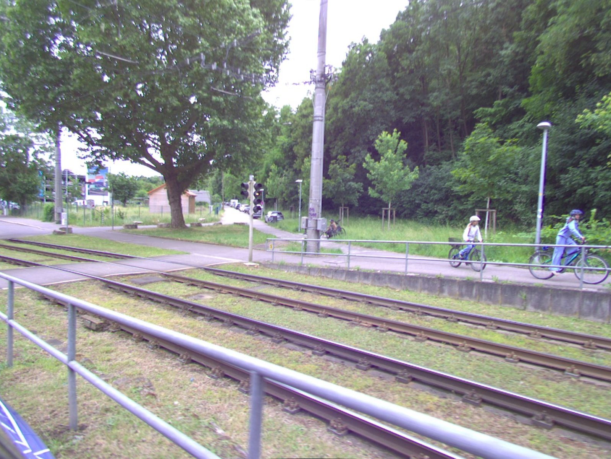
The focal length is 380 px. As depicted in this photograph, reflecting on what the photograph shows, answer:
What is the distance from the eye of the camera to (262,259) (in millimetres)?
15184

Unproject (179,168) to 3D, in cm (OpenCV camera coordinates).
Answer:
(-963, -453, 2929)

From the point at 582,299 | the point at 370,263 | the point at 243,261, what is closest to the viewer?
the point at 582,299

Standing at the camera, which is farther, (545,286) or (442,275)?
(442,275)

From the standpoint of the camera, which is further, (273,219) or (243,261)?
(273,219)

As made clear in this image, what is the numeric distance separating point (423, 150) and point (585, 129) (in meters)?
24.3

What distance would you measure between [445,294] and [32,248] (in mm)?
19894

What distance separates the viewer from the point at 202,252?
17.8 m

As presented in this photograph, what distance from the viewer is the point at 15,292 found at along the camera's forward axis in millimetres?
9241

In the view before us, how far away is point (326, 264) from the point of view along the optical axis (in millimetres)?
12659

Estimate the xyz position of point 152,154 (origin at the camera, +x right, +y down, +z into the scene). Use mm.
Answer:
(-10921, -5196, 27546)

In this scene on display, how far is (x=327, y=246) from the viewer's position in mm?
18958

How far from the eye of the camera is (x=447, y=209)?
31.0m

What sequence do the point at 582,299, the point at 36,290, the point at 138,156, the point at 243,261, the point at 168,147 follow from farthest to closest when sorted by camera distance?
the point at 168,147, the point at 138,156, the point at 243,261, the point at 36,290, the point at 582,299

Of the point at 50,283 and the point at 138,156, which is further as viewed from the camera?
the point at 138,156

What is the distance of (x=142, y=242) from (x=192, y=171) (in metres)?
9.86

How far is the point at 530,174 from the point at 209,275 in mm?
22826

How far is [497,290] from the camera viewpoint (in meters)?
8.72

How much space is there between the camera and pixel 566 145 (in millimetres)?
19292

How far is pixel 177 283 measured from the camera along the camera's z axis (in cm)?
1102

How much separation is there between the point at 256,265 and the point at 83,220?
3087 cm

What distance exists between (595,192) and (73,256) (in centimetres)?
2493

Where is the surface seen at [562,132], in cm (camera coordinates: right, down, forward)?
(1337, -490, 1952)
